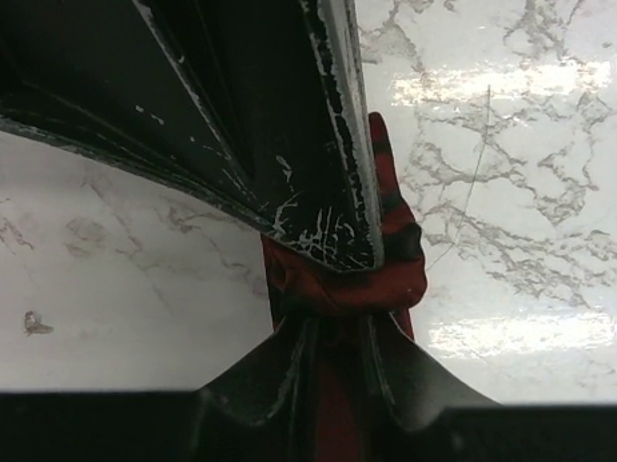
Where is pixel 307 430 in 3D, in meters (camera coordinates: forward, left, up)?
(0.126, 0.000, -0.048)

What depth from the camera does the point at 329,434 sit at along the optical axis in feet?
0.486

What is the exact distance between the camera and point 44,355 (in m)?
0.169

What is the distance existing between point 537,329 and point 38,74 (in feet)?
0.464

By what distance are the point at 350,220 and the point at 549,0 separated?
9.4 cm

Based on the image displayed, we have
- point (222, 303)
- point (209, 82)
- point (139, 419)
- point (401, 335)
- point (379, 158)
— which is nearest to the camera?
point (139, 419)

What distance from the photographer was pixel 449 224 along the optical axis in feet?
0.500

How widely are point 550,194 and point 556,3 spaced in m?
0.054

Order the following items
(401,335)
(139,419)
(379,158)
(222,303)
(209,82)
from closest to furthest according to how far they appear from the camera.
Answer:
(139,419) < (209,82) < (401,335) < (379,158) < (222,303)

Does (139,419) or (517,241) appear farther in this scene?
(517,241)

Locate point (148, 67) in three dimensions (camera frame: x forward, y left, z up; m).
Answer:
(0.081, 0.024, 0.025)

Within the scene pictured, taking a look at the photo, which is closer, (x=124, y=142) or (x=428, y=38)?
(x=124, y=142)

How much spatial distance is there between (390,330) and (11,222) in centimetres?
12.3

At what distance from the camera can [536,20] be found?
14.4cm

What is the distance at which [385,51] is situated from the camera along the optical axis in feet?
0.490

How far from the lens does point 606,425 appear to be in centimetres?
3.1

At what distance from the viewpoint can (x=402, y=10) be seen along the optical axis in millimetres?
148

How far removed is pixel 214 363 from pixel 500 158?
0.106 m

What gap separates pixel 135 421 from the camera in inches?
1.45

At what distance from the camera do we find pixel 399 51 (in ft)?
0.489

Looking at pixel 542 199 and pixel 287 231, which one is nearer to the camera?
pixel 287 231

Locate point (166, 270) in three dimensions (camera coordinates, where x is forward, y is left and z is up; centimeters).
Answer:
(16.2, 4.3, -1.2)

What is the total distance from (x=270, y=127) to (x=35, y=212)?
0.107 meters
